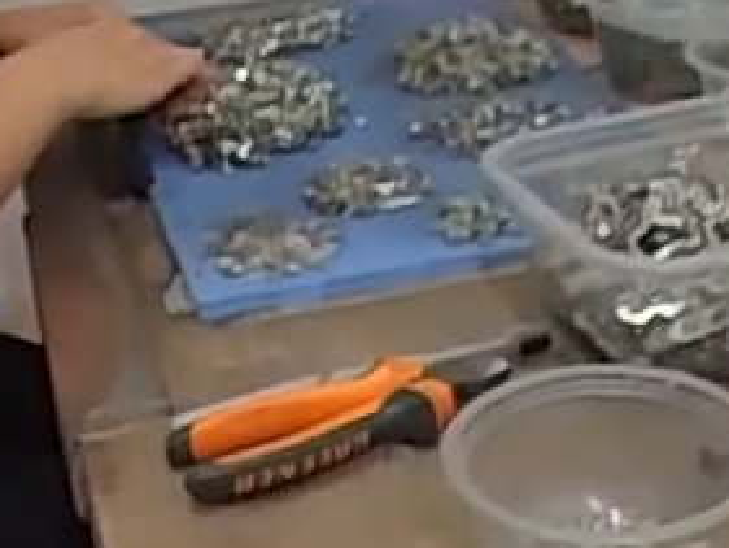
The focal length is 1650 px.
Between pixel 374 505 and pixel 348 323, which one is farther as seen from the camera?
pixel 348 323

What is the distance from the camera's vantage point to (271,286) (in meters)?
0.84

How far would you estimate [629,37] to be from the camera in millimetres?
1049

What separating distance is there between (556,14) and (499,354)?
46.1 cm

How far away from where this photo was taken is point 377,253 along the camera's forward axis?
872 millimetres

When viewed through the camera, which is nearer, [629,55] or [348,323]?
[348,323]

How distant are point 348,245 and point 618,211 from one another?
0.499 feet

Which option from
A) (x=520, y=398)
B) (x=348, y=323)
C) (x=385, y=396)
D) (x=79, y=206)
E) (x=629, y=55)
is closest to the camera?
(x=520, y=398)

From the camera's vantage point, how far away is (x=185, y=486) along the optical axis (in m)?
0.68

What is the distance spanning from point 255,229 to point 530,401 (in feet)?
0.94

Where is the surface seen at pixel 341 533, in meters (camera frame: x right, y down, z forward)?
(-0.009, 0.102, 0.653)

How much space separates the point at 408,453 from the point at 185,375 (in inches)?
5.60

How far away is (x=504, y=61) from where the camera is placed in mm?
1100

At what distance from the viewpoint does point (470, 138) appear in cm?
96.6

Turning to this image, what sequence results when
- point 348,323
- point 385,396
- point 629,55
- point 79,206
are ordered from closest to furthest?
point 385,396 → point 348,323 → point 79,206 → point 629,55

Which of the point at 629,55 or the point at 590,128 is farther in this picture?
the point at 629,55

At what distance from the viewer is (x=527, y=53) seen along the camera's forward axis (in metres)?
1.13

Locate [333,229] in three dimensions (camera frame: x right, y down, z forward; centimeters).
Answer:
(-1.7, -2.4, 88.7)

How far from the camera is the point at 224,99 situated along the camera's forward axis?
1.04m

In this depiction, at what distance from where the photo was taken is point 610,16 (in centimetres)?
106.3

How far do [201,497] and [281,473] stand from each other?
1.37 inches

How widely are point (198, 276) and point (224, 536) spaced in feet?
0.73

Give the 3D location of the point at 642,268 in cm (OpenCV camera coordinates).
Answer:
(12.1, -0.2, 71.6)
